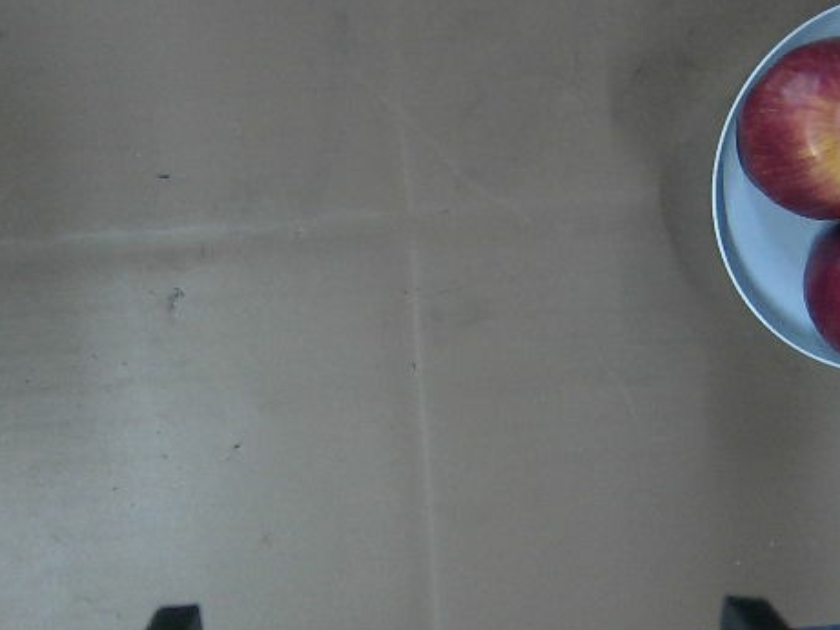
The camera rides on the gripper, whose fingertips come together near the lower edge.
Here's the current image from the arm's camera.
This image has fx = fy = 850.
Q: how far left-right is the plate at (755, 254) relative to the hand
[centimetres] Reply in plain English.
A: 16.4 centimeters to the right, roughly.
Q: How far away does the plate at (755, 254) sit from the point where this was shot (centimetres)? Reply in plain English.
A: I'd estimate 41.8 centimeters.
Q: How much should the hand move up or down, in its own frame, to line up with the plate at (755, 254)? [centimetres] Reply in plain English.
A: Move the gripper 6.3 centimeters up.
